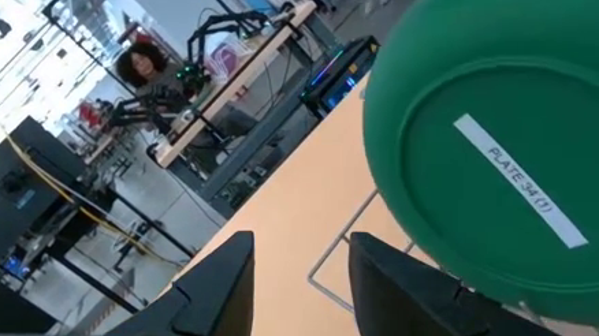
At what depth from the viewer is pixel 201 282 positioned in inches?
2.95

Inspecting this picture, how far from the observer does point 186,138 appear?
2.237 meters

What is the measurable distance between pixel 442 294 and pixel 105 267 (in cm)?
389.6

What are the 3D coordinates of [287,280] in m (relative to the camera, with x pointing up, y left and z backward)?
(-0.199, 0.022, -0.779)

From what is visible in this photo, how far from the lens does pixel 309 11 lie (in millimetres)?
2370

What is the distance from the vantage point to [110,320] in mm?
3321

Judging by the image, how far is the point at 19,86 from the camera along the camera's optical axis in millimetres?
3507

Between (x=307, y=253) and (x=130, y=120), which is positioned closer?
(x=307, y=253)

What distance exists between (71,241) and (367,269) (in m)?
2.589

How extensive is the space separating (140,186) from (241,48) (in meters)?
1.716

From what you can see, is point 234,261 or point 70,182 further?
point 70,182

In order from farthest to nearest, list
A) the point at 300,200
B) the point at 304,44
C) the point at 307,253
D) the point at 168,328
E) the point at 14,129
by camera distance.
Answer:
1. the point at 304,44
2. the point at 14,129
3. the point at 300,200
4. the point at 307,253
5. the point at 168,328

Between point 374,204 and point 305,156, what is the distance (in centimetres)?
39.3

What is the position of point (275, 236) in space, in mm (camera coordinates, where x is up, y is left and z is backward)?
(-144, 52, -926)

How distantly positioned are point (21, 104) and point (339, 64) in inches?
111.08

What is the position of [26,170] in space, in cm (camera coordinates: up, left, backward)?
(-1.0, 140.6, -215.8)

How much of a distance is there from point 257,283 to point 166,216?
119.88 inches

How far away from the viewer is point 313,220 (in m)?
0.867

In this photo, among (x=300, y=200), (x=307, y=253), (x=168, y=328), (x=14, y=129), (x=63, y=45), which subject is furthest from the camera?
(x=63, y=45)

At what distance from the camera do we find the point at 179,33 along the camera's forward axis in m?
2.920

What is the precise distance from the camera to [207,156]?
2477 millimetres

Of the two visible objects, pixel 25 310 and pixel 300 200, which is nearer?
pixel 300 200

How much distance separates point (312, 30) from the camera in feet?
8.169
